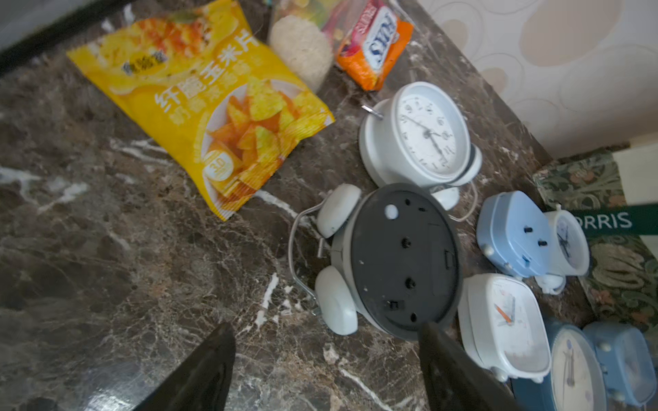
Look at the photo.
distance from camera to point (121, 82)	162 mm
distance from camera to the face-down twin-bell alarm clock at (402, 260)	184 mm
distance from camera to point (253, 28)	235 mm
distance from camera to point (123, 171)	166 mm
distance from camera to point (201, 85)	171 mm
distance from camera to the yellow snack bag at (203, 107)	166 mm
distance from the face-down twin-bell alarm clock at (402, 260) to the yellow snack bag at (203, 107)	185 mm
